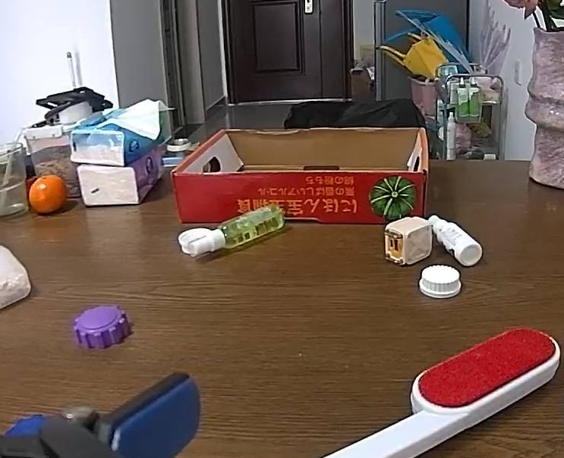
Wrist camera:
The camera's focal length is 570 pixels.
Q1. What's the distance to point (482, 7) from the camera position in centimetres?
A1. around 268.1 centimetres

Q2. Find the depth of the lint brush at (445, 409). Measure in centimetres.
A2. around 36.3 centimetres

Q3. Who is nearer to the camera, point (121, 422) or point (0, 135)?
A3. point (121, 422)

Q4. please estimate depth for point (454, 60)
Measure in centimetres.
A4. around 261.9 centimetres

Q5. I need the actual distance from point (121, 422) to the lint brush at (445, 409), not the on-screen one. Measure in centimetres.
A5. around 31.1 centimetres

